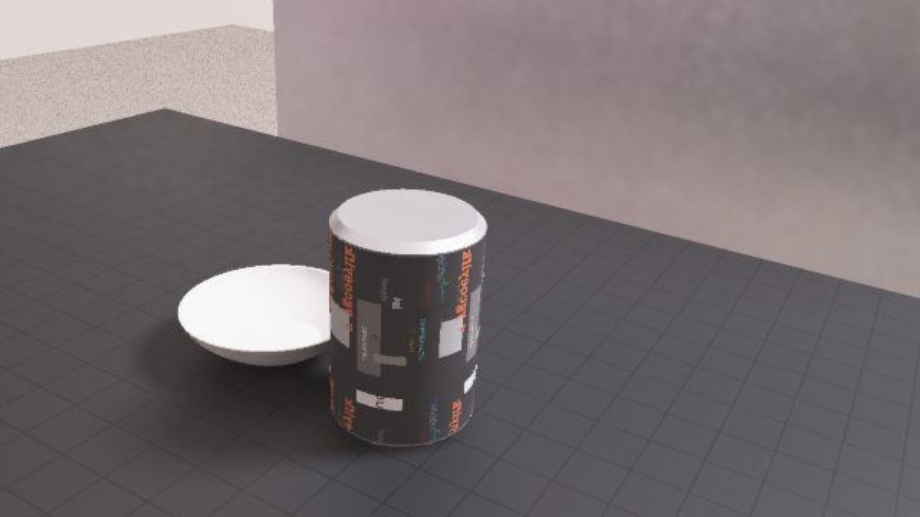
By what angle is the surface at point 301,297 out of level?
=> 39°
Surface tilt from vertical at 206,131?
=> 90°
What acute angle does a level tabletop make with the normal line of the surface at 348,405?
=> 0°
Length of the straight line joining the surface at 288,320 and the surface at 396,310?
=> 6.1 in
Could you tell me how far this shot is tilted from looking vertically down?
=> 65°
